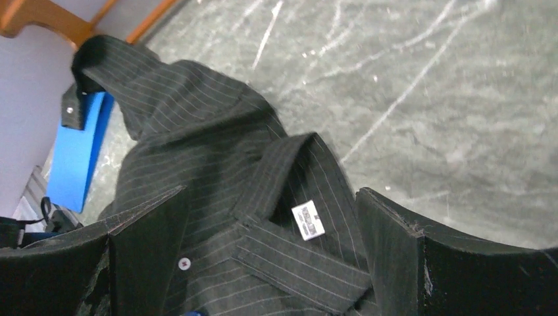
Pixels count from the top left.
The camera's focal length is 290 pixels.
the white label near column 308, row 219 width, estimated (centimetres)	2
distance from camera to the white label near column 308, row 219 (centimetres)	27
